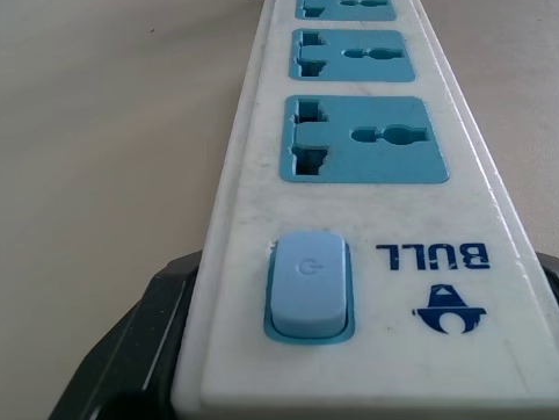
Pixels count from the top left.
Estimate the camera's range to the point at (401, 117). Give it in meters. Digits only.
0.102

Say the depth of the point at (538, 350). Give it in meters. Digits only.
0.059

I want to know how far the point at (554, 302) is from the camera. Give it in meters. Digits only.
0.064

